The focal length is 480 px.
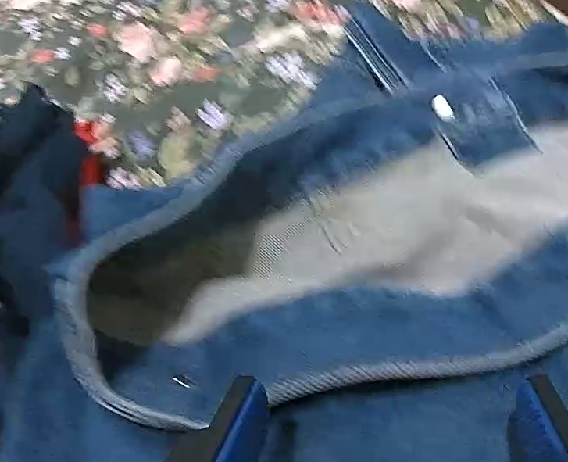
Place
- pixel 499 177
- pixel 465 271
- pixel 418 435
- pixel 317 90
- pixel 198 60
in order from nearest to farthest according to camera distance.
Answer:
1. pixel 418 435
2. pixel 465 271
3. pixel 499 177
4. pixel 317 90
5. pixel 198 60

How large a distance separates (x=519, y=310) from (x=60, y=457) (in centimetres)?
18.3

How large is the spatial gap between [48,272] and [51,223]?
1.01 inches

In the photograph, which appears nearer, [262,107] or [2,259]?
[2,259]

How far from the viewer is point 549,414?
8.2 centimetres

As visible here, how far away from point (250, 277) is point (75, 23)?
422 millimetres

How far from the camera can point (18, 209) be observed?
21.8 cm

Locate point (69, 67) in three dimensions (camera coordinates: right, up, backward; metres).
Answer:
(-0.228, 0.166, -0.439)

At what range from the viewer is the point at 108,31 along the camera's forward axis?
0.461 m

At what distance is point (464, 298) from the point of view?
16.9 centimetres

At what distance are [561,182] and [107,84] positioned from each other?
0.424 m

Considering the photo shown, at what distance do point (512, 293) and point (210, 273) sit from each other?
0.122m

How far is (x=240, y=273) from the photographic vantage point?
0.200 metres

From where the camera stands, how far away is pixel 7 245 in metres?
0.204

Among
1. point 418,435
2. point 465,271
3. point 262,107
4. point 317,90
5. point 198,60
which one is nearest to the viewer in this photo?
point 418,435

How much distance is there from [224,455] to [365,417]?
0.063 m

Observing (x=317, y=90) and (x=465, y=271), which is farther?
(x=317, y=90)

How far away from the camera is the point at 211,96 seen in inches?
13.28

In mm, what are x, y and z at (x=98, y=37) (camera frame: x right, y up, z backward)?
(-206, 203, -454)

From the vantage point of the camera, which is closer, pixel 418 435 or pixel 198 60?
pixel 418 435

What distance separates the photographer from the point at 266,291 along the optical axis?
0.192 metres

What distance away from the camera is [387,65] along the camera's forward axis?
26.2cm

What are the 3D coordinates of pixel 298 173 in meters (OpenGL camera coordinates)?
(0.006, 0.026, -0.217)
